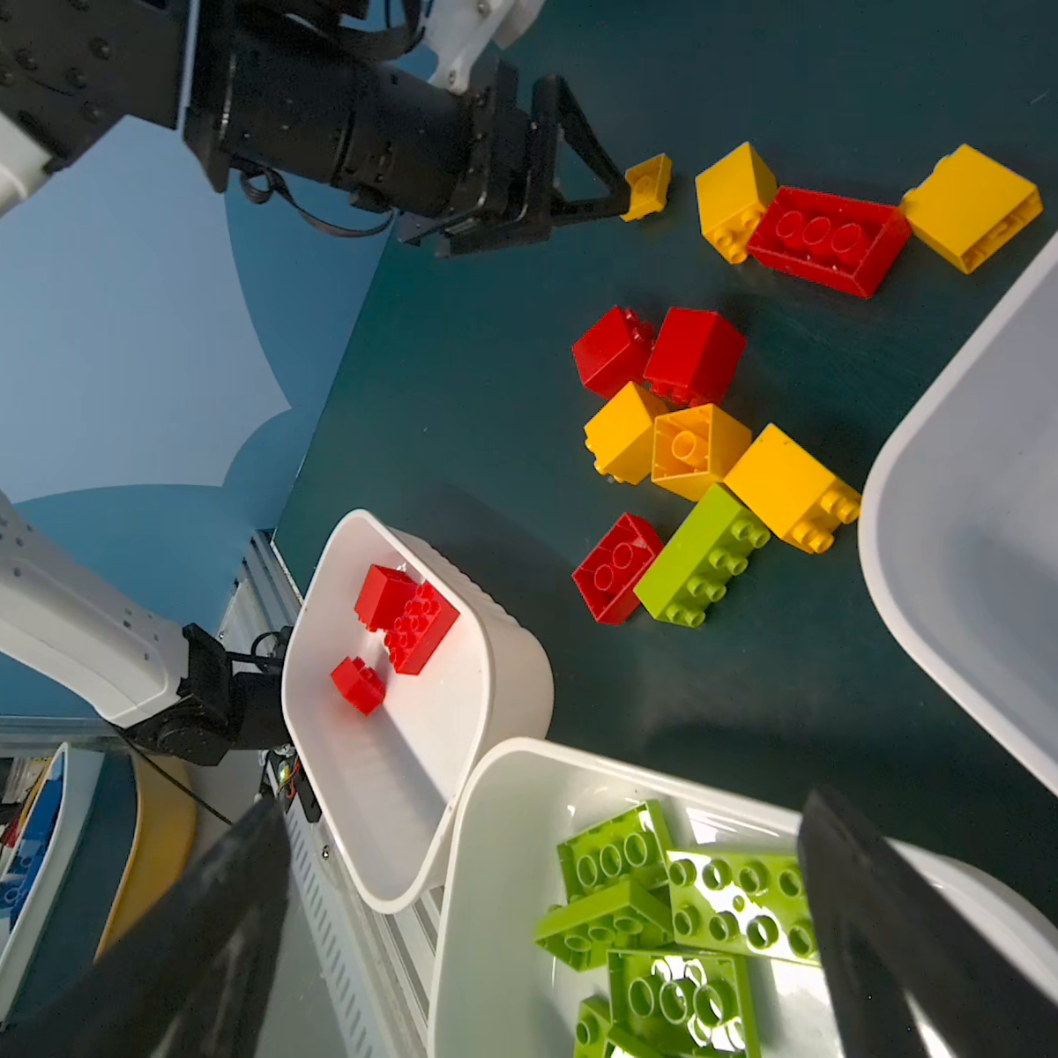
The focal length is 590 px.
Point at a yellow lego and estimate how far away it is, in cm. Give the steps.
Pixel: (976, 204)
Opposite edges: (934, 167), (1006, 241)
Apparent size = √((1006 - 934)² + (241 - 167)²) = 103 px
True size ≈ 4.1 cm
Distance from the camera = focal length · true size / apparent size = 590 · 4.1 / 103 = 23.5 cm
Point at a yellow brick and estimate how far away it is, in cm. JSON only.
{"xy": [734, 185], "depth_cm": 30.9}
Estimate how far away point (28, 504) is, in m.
0.668
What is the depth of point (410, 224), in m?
0.326
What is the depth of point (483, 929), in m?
0.281
